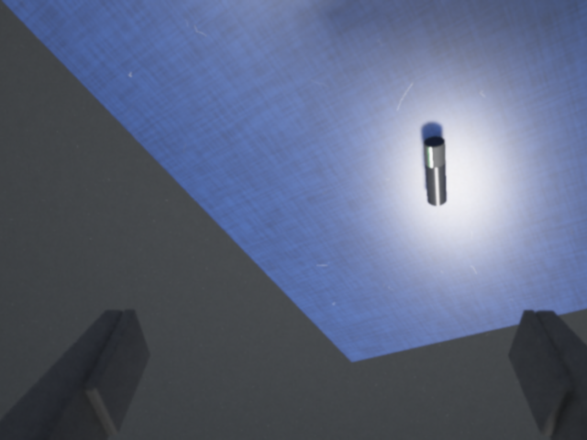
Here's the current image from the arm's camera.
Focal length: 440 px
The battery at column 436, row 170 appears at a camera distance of 288mm.
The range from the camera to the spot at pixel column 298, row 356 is 2217mm.
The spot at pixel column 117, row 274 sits 1989mm from the camera.
